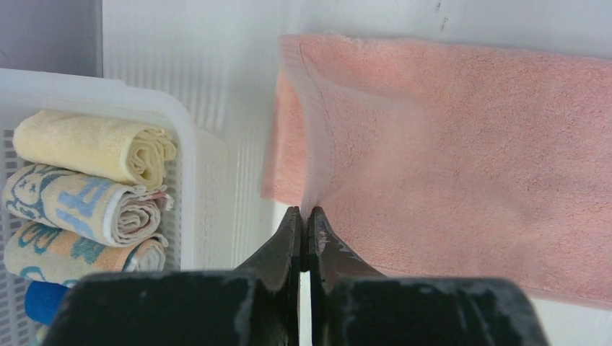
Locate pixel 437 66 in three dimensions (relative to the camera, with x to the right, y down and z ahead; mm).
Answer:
(100, -85, 244)

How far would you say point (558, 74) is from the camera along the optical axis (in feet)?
0.75

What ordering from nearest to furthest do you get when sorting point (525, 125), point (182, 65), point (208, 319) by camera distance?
point (208, 319), point (525, 125), point (182, 65)

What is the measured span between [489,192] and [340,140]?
0.13 metres

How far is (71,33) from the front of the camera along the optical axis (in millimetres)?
363

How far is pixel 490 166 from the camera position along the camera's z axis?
9.68 inches

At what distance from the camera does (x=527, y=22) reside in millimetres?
229

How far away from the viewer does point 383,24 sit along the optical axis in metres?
0.26

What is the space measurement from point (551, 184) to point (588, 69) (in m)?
0.09

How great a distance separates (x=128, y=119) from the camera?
0.28 metres

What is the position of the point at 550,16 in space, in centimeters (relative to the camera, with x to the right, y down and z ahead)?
(17.5, -11.5, 22.5)

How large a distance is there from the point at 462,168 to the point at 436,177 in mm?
21

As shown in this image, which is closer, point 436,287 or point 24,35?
point 436,287

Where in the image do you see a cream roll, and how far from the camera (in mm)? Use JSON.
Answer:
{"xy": [94, 144], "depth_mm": 264}

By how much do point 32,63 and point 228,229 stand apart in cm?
27.7

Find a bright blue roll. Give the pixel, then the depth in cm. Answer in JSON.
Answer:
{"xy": [43, 299], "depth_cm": 31.9}

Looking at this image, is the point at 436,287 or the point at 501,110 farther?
the point at 501,110

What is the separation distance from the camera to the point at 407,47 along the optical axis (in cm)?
24.7

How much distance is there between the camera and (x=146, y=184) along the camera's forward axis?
290 millimetres
